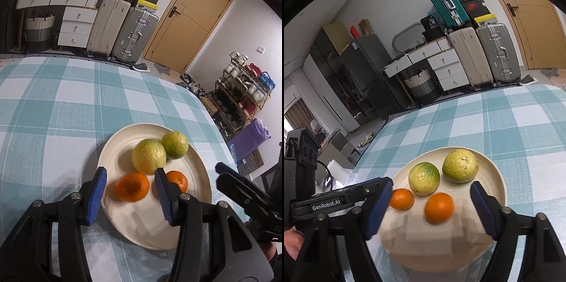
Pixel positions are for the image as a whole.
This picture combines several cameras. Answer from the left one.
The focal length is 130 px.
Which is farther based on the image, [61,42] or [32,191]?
[61,42]

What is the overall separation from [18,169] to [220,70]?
3.08 metres

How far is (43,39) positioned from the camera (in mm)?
944

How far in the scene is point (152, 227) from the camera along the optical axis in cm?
18.0

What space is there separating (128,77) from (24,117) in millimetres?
349

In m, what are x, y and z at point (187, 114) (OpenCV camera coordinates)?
(0.171, -0.096, 0.459)

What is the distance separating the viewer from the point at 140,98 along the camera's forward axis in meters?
0.38

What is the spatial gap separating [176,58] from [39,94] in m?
3.14

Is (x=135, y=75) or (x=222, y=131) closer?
(x=135, y=75)

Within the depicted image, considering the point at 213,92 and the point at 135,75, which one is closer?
the point at 135,75

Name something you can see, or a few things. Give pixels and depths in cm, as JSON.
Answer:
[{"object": "checked tablecloth", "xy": [36, 113], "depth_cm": 20.2}, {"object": "cream plate", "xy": [110, 219], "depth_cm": 14.6}, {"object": "flattened orange mandarin", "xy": [132, 186], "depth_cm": 16.8}]

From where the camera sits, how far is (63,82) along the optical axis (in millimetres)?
279

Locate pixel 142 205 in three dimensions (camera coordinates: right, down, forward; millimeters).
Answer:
(3, 105, 199)

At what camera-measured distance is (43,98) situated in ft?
0.74

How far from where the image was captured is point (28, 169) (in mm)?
147

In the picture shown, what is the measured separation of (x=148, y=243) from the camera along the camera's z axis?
0.518 feet

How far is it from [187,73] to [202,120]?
3.06m

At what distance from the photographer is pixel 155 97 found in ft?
1.36
